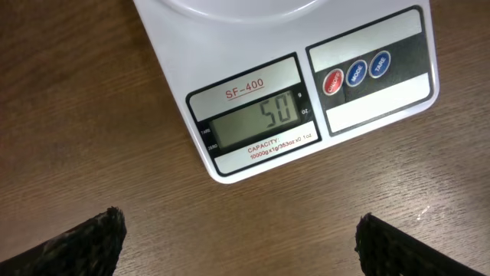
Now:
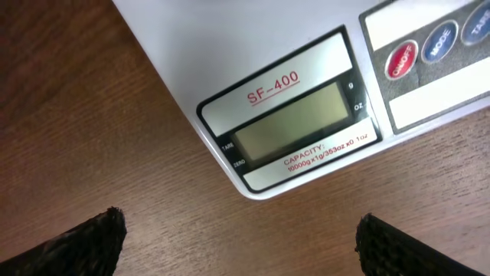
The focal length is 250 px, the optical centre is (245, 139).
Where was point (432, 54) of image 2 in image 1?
[352, 80]
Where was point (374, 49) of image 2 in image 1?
[315, 71]
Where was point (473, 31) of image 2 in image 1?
[376, 69]
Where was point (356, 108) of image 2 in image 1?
[303, 112]
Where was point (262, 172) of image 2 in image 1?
[230, 157]
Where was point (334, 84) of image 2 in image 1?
[288, 92]
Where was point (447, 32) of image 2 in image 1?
[360, 67]
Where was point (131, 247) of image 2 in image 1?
hidden
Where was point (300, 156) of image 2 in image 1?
[261, 146]
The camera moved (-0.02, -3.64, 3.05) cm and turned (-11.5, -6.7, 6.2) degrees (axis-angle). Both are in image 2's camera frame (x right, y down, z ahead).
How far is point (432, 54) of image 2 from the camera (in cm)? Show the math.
Same point in image 1: (352, 80)
Lens distortion: small
Corrected for the turn = (352, 80) rotated by (11.5, 6.7, -6.2) degrees = (388, 3)
Shift in y = 3 - 54 = -51 px
Pixels from centre = 3 - 139 = -136 px
Depth = (focal length * move down - pixels from centre * move ahead) / shift = (250 * (-3.64) - (-136) * 3.05) / (-51) = (-910 - (-414.8)) / (-51) = -495.2 / (-51) = 9.7 cm
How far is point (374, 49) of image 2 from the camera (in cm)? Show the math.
Same point in image 1: (315, 71)
Lens distortion: small
Corrected for the turn = (315, 71) rotated by (11.5, 6.7, -6.2) degrees = (344, -1)
Shift in y = -1 - 49 = -50 px
Pixels from centre = -1 - 139 = -140 px
Depth = (focal length * move down - pixels from centre * move ahead) / shift = (250 * (-3.64) - (-140) * 3.05) / (-50) = (-910 - (-427)) / (-50) = -483 / (-50) = 9.7 cm
